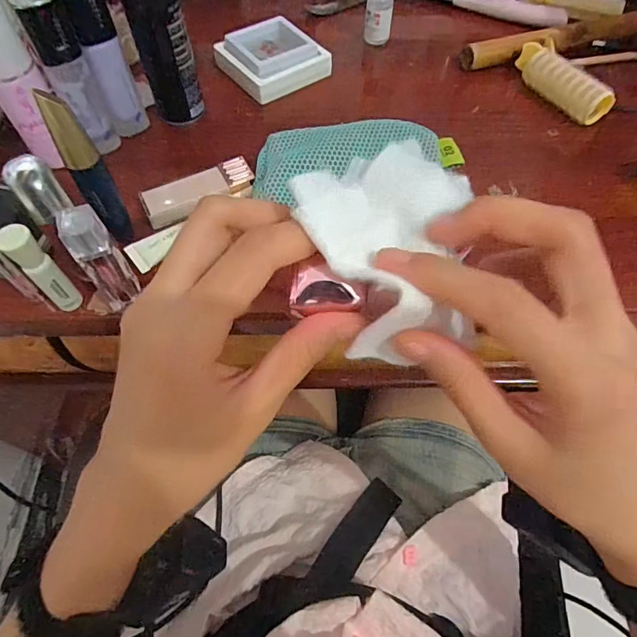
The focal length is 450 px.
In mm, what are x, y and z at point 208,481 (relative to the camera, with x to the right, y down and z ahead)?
(-42, 63, 172)

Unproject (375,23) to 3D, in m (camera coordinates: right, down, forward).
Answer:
(0.060, -0.312, 0.470)

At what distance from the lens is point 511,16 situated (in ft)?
1.64

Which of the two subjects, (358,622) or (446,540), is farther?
(446,540)

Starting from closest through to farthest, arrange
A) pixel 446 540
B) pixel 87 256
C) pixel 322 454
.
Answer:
pixel 87 256
pixel 446 540
pixel 322 454

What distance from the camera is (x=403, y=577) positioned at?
0.37m

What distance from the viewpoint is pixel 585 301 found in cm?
15.0

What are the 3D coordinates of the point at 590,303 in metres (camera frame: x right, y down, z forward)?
(0.091, -0.005, 0.150)

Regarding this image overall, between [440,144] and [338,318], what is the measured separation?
0.777 feet

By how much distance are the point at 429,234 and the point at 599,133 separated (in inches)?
14.34

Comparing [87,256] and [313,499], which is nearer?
[87,256]

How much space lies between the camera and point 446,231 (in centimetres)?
15.8

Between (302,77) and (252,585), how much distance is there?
467 millimetres

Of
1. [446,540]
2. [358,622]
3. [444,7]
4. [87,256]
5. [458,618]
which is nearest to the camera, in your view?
[87,256]

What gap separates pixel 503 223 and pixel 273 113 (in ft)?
1.19

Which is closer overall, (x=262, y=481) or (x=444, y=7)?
(x=262, y=481)

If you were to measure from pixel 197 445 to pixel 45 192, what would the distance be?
196 millimetres

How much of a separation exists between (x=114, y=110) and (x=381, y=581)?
17.78 inches

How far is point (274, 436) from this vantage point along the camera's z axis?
488mm

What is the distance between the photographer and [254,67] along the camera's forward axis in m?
0.43

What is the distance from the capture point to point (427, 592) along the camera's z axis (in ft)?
1.20

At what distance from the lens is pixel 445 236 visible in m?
0.16

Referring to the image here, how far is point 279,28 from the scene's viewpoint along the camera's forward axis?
0.46 meters
